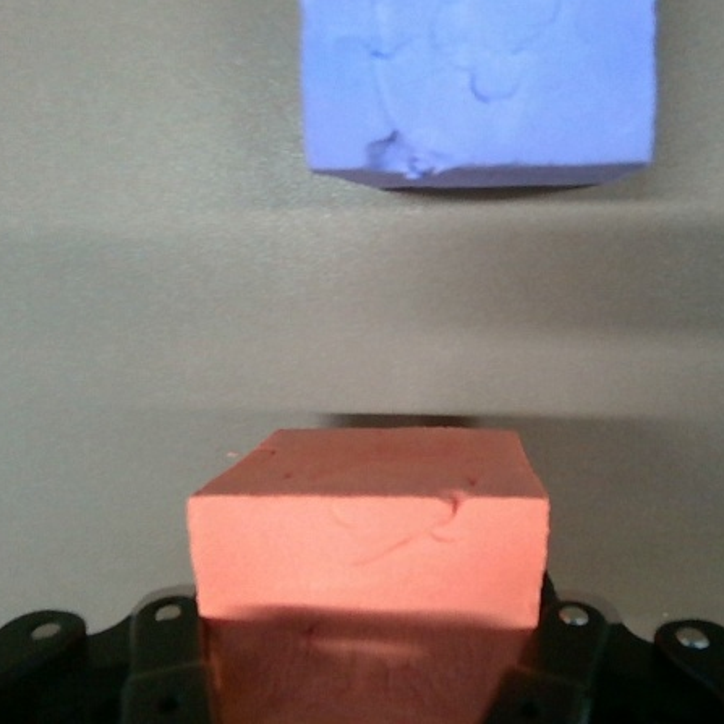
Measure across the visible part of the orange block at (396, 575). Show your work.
Actual span: about 6.0 cm
Edge pixels: (196, 575), (541, 575)
Span in pixels = 541 - 196 = 345 px
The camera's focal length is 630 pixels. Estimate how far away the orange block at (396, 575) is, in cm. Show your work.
Depth = focal length * actual span / span in pixels = 630 * 6.0 / 345 = 11.0 cm
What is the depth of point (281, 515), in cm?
10.5
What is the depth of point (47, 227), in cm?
18.5
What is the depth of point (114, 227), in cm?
18.2
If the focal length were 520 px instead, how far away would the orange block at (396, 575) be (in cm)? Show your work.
Depth = focal length * actual span / span in pixels = 520 * 6.0 / 345 = 9.0 cm
